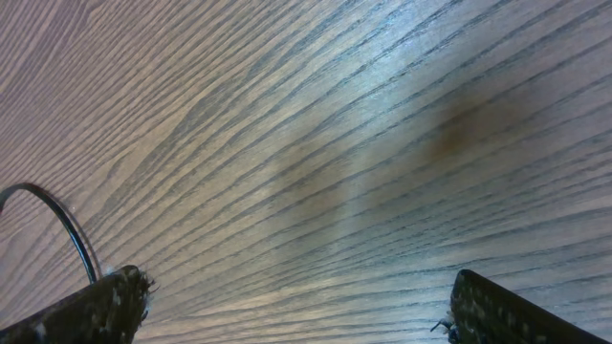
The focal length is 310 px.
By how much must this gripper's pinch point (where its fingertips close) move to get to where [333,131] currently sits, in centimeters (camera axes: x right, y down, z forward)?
(1.5, -5.4, 5.7)

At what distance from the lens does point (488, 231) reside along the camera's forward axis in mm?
137

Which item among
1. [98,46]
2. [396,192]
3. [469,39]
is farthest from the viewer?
[98,46]

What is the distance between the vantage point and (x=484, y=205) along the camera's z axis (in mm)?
135

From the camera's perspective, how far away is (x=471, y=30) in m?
0.121

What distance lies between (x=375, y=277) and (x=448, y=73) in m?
0.105

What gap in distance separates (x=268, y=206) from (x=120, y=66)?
12.7 cm

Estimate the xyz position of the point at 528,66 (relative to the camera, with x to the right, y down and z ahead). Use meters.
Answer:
(0.086, -0.040, 0.117)

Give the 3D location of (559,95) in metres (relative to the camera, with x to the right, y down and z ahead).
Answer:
(0.097, -0.029, 0.116)

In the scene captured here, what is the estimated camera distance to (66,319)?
6.3cm

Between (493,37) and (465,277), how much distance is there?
0.092m

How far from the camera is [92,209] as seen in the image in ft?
0.772

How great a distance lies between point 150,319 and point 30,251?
0.475ft

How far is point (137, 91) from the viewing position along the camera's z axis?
190mm

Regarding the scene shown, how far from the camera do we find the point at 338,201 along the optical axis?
0.524 ft

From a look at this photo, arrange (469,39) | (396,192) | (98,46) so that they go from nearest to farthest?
(469,39) < (396,192) < (98,46)

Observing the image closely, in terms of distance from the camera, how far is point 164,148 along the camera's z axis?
0.193 meters

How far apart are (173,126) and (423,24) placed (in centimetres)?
14.5

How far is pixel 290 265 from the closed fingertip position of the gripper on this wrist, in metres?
0.089

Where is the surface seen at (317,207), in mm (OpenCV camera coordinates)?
(8, 20, 165)

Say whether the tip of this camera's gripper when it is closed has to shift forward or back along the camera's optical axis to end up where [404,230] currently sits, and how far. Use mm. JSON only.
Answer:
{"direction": "forward", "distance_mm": 56}

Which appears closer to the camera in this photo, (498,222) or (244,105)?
(498,222)

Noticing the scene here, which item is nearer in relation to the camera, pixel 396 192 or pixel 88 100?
pixel 396 192

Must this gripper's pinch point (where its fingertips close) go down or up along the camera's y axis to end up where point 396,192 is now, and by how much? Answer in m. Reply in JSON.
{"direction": "up", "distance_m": 0.024}

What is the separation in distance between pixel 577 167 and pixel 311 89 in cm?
11.4

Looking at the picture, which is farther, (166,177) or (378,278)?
(166,177)

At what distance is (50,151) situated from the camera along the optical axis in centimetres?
23.7
